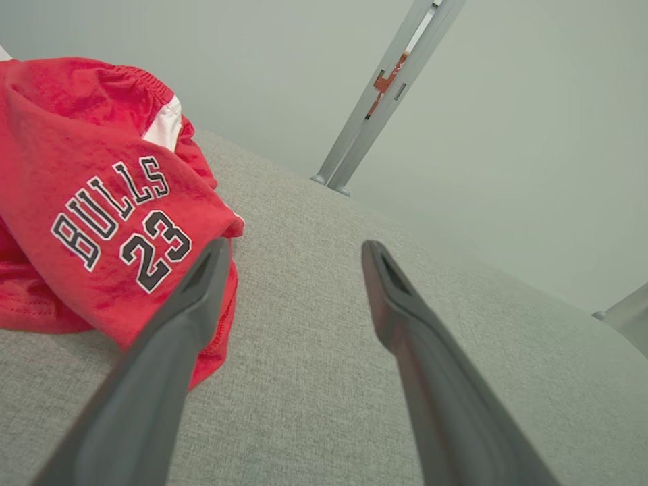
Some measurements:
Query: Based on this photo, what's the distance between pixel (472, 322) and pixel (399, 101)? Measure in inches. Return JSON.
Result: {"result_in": 20.0}
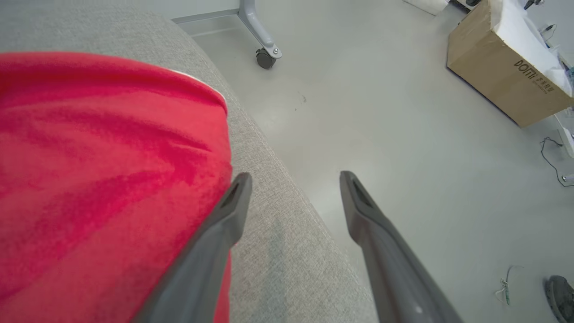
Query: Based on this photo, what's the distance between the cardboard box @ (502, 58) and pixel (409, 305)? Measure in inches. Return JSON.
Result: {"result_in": 48.6}
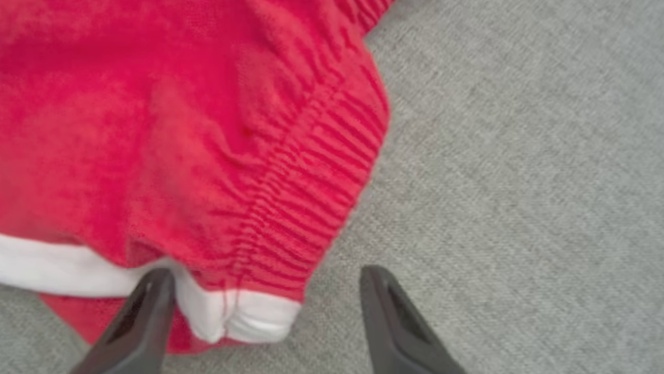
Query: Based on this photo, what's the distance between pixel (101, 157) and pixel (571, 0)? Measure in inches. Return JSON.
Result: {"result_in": 6.7}
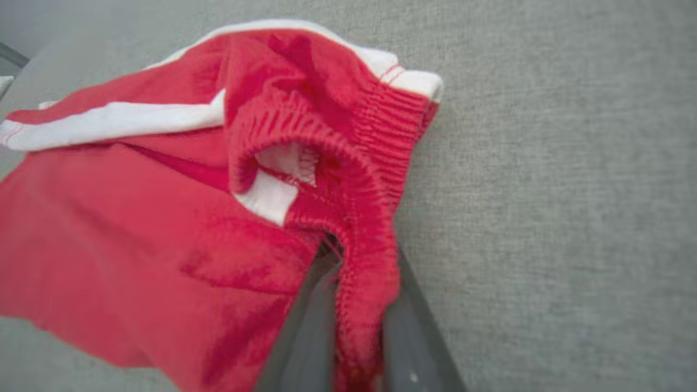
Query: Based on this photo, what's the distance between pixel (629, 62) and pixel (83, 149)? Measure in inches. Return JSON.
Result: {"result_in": 10.1}
